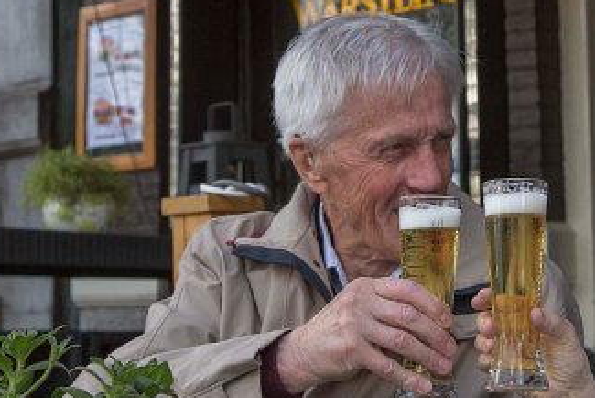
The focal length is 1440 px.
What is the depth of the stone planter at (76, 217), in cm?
585.9
